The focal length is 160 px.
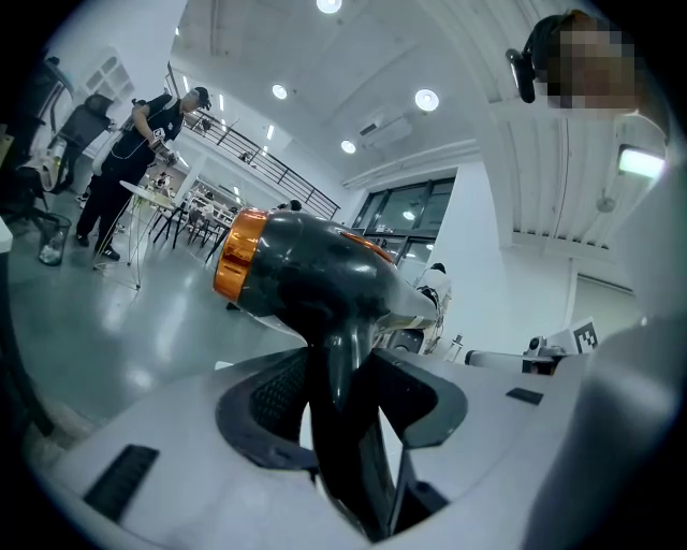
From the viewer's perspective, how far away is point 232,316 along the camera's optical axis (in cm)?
135.7

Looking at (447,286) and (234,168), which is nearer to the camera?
(447,286)

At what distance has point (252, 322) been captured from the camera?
1.47 m

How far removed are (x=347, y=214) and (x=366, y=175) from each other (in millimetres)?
1641

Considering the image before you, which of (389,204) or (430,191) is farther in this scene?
(389,204)

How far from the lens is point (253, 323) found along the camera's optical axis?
147.3 cm

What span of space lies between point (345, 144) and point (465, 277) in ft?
17.40

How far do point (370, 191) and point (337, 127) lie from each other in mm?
2722

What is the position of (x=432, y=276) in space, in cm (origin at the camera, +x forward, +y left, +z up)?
(172.2, -106.5, -8.7)

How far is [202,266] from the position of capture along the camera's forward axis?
201.3 cm

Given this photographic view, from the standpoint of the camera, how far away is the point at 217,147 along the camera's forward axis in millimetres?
3714

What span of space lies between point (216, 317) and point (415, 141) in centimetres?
593.7

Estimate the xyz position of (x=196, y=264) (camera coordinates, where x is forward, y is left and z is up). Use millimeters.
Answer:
(1955, 2163, 65)

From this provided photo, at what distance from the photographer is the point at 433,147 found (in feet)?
11.73

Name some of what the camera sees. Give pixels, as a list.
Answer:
- handle (340, 429)

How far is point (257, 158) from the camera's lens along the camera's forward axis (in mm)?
4857

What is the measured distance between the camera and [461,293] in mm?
2064

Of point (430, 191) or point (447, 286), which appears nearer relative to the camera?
point (447, 286)
